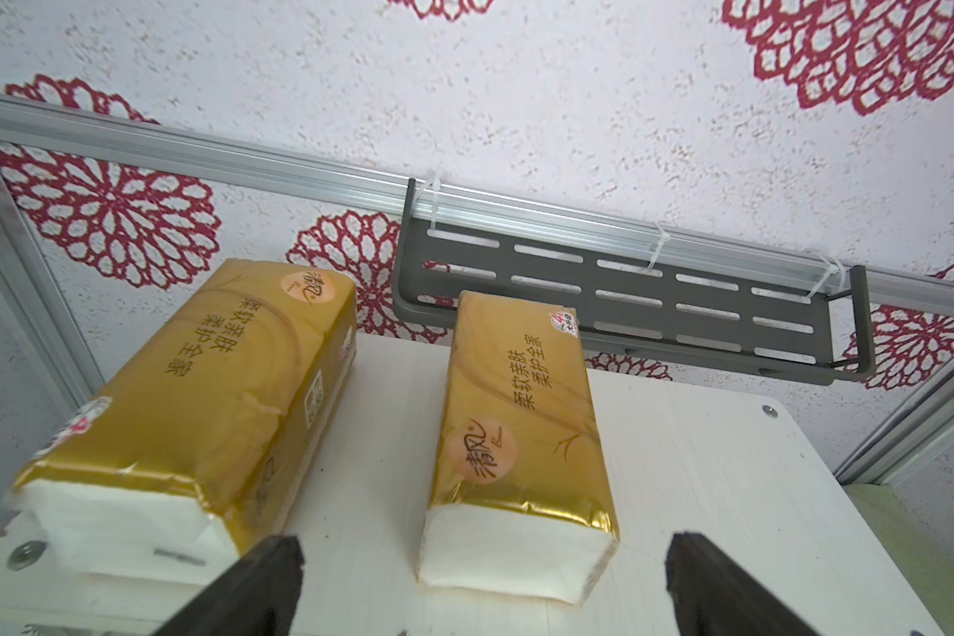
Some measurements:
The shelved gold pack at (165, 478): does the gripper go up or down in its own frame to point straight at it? down
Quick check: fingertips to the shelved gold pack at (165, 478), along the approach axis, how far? 44 millimeters
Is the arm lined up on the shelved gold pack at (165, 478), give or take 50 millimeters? no
